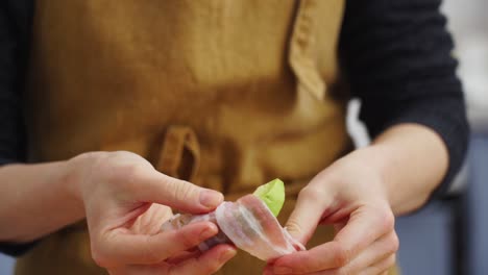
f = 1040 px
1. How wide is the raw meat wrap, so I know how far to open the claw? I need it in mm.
39
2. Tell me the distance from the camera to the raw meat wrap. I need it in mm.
750
